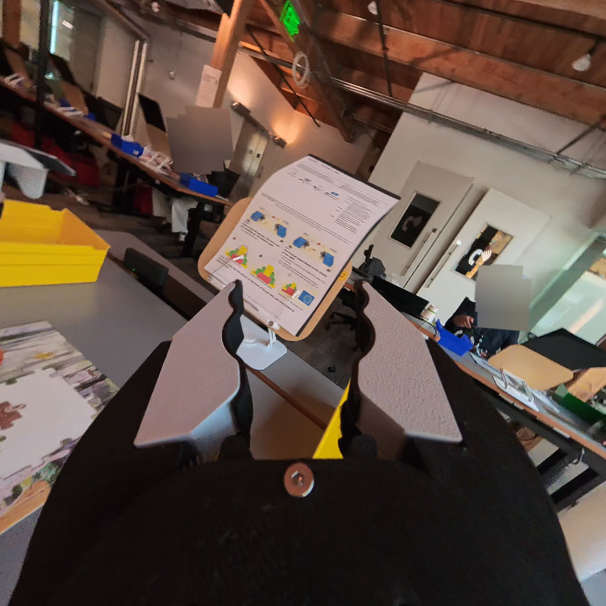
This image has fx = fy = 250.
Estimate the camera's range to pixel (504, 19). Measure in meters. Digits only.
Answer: 2.532
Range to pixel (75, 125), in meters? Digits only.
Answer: 2.487
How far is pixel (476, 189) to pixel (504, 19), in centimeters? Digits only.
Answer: 178.2
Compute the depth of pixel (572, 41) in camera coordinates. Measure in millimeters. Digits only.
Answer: 2418
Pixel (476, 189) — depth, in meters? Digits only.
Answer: 3.769
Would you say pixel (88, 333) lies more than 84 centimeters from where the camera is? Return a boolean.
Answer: False
